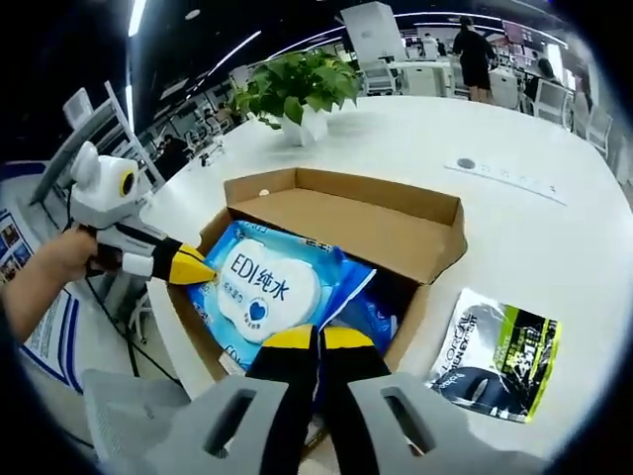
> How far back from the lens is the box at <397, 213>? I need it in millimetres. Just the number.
275
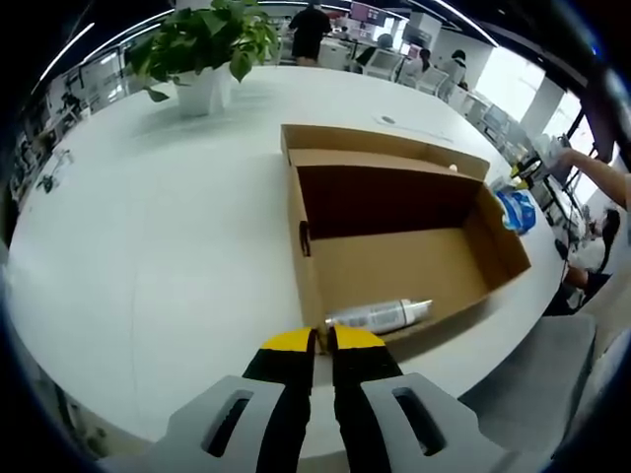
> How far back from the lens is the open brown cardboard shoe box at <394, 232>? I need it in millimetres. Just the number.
271
